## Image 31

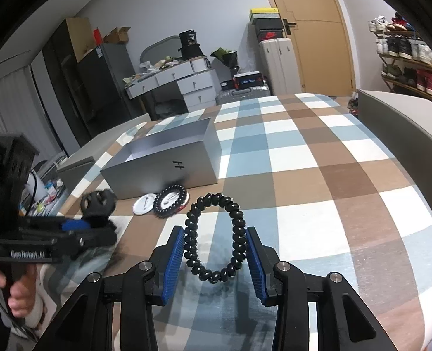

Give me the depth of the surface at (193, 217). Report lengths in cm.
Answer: Estimated at 11.8 cm.
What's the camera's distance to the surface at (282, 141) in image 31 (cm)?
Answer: Approximately 28.6 cm.
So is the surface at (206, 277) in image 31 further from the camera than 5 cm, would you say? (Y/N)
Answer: Y
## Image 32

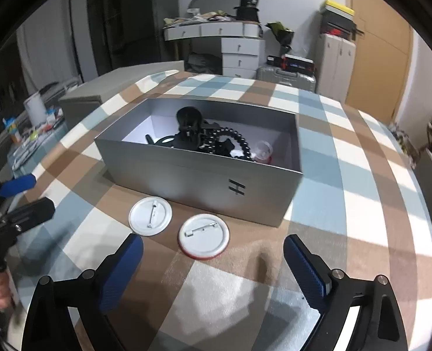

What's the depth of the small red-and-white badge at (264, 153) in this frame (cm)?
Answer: Approximately 19.6 cm.
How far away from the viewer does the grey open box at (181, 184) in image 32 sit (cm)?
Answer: The depth is 14.6 cm.
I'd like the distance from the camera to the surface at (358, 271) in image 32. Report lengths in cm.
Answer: The camera is 10.5 cm from the surface at (358, 271) in image 32.
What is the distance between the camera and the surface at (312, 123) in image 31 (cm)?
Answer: Somewhere near 32.0 cm.
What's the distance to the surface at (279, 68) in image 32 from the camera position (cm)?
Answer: It's about 114.8 cm away.
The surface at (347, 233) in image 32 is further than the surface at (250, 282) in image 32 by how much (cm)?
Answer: My estimate is 2.1 cm.
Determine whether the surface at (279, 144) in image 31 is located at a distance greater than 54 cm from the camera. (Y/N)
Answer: N
